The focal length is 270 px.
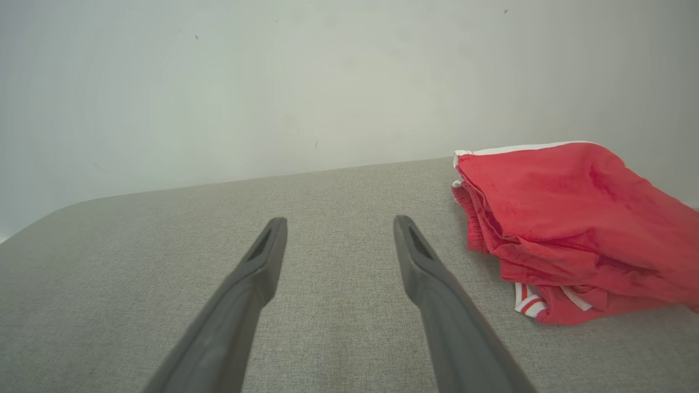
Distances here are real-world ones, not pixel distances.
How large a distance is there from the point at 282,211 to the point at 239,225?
0.056 metres

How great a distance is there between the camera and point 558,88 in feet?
1.695

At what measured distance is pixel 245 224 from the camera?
0.340m

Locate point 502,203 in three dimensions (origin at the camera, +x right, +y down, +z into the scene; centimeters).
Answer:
(11.6, -1.0, 20.3)

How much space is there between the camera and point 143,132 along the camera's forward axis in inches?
24.00

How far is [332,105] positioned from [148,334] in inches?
19.44

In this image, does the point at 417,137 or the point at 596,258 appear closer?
the point at 596,258

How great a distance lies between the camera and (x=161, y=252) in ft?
1.034

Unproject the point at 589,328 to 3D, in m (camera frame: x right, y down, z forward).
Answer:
(0.169, 0.079, 0.183)

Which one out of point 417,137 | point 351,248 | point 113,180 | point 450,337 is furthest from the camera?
point 113,180

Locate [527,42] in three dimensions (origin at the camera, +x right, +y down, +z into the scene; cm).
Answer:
(32.6, -32.2, 48.0)

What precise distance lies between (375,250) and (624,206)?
228mm

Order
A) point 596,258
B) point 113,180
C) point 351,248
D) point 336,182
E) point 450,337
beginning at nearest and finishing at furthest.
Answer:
1. point 450,337
2. point 596,258
3. point 351,248
4. point 336,182
5. point 113,180

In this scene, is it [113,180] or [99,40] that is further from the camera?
[113,180]

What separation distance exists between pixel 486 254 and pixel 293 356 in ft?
0.619

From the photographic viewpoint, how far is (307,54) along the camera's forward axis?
1.677ft

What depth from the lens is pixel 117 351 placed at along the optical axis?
0.220 meters

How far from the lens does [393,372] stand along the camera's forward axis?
0.593ft

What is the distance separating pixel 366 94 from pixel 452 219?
1.202 feet

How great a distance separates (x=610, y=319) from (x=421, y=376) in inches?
5.72

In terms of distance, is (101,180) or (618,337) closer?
(618,337)

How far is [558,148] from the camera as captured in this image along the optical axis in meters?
0.257

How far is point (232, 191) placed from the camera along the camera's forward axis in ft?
1.438
